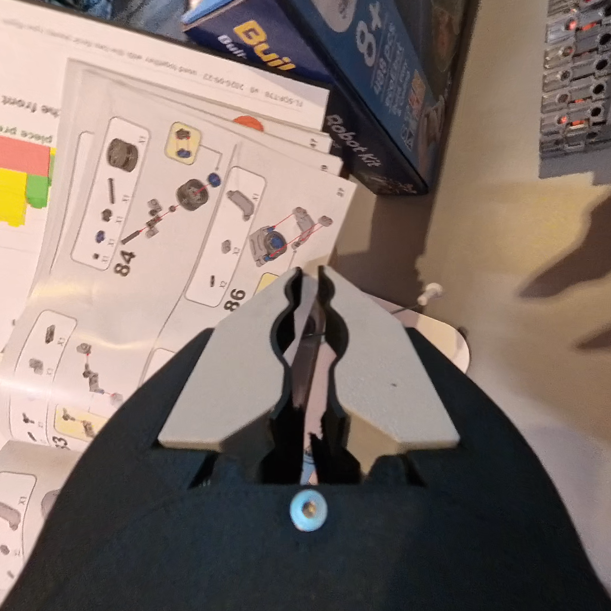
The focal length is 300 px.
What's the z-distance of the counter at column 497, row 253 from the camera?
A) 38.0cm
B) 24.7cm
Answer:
B
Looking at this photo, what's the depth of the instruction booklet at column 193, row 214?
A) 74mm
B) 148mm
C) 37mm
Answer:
B
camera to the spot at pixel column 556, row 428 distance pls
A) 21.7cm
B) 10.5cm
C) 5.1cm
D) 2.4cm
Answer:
A
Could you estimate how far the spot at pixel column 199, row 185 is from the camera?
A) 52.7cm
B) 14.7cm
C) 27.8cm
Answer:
B
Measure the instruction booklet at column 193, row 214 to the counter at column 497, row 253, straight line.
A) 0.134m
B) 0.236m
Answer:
B
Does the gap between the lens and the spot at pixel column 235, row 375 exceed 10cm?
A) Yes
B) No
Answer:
B
